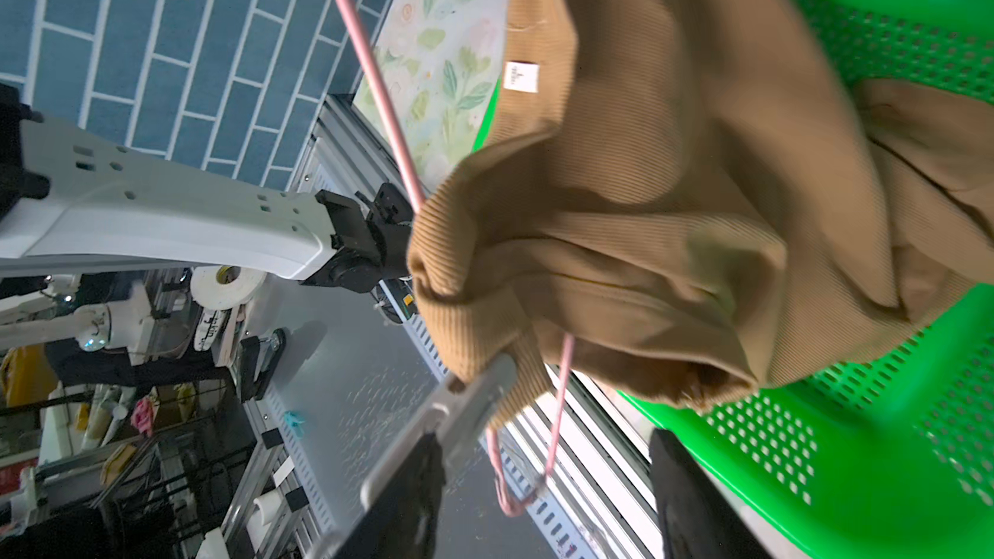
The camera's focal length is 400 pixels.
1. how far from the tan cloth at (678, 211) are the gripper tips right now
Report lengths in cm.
11.2 centimeters
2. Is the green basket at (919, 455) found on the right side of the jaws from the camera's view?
Yep
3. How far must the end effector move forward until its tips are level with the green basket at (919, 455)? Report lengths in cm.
9.3 centimeters
